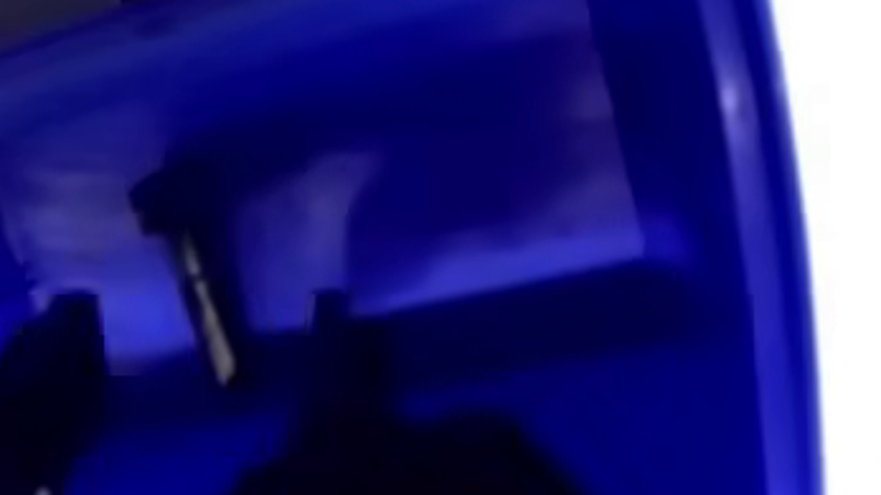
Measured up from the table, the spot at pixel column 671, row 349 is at 1.6 cm.
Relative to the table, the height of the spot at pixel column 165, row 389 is 0.0 cm.
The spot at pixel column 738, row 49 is 7.1 cm above the table.
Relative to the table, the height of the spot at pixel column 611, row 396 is 2.2 cm.
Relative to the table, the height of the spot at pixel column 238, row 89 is 0.0 cm.
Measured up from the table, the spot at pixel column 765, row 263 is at 7.0 cm.
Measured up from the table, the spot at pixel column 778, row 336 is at 7.0 cm.
